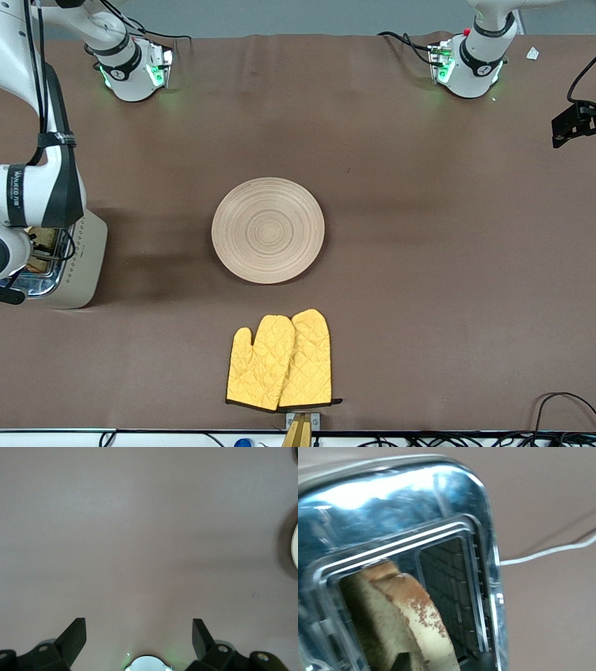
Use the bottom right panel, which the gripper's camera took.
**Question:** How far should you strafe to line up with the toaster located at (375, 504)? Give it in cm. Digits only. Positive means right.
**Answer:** -4.0

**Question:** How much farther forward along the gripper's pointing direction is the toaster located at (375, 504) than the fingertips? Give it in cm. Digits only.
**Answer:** 0.8

